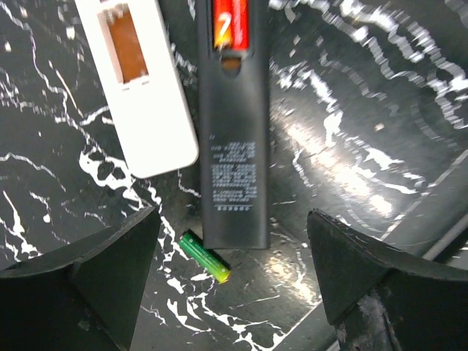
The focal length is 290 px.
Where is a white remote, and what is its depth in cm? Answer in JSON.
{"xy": [135, 81], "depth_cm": 17.5}
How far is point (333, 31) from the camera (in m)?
0.179
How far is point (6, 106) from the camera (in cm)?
20.6
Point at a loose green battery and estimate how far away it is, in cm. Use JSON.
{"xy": [205, 257], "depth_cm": 20.0}
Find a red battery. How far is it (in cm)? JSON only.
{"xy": [227, 25], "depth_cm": 16.7}
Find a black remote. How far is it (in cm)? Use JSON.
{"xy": [234, 140], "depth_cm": 17.8}
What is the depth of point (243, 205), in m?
0.183
